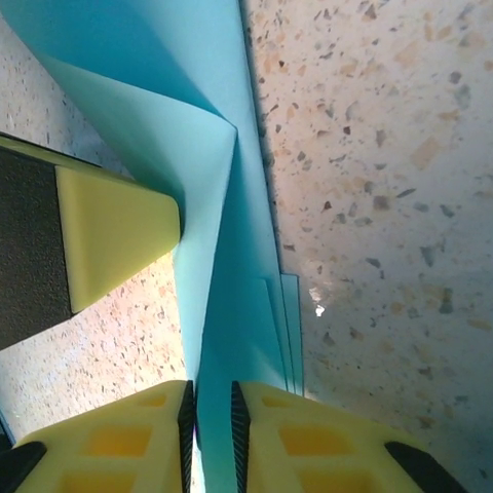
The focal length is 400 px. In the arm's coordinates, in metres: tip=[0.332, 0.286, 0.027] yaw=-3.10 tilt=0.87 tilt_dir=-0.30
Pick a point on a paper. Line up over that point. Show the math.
Paper: at (154, 72)
Going straight down, the gripper lands at: (268, 371)
Offset right in the picture ≈ -0.043 m
Offset up in the picture ≈ 0.082 m
Picture right, in the arm's axes = (cos(yaw), sin(yaw)) = (cos(-3.10), sin(-3.10)) = (-0.999, -0.042)
Picture up, in the arm's axes = (-sin(yaw), cos(yaw)) = (0.042, -0.999)
Move = offset right × picture right + offset up × picture up = -0.043 × (-0.999, -0.042) + 0.082 × (0.042, -0.999) = (0.046, -0.080) m
Goal = tip + move = (0.332, 0.286) + (0.046, -0.080) = (0.378, 0.206) m
Distance to move = √(0.046² + (-0.080)²) = 0.092 m
Lined up to begin with (within 0.02 m)? 0.092 ≥ 0.02, so no
